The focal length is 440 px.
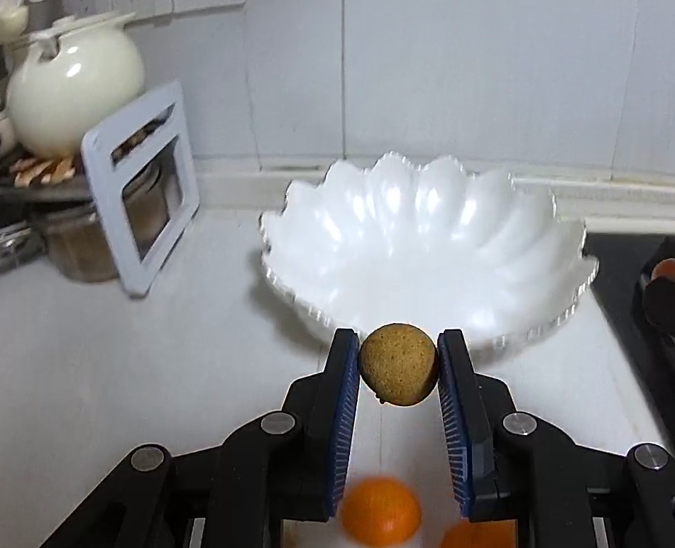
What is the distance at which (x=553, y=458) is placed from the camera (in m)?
0.06

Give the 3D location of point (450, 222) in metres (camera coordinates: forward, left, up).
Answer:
(0.455, -0.121, 0.055)

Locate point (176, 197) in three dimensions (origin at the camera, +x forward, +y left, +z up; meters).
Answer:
(0.473, 0.187, 0.083)

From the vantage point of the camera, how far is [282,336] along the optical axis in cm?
36.2

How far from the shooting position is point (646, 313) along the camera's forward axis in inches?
4.85

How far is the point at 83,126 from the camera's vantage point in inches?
13.50

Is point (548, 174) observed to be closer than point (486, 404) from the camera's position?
No

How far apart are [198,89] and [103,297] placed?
25.6 cm

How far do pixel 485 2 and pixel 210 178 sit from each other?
37.9 centimetres

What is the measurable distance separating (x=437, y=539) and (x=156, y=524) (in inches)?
8.68

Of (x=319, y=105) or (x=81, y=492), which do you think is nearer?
(x=81, y=492)

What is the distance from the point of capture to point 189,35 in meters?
0.42

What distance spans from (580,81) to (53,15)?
664 mm

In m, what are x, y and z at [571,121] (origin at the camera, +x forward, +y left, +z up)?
(0.434, -0.271, 0.176)

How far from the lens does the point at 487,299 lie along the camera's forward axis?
1.231 feet

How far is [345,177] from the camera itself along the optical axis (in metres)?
0.45

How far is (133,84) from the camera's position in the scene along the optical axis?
14.66 inches

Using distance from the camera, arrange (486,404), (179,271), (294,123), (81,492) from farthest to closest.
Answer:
(294,123) > (179,271) > (81,492) > (486,404)

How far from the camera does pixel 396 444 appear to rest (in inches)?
10.87

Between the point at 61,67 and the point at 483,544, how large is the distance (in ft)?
1.54

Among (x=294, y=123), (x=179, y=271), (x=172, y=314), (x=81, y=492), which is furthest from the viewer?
(x=294, y=123)

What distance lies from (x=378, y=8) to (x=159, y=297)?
0.36 meters

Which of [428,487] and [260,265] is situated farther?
[260,265]
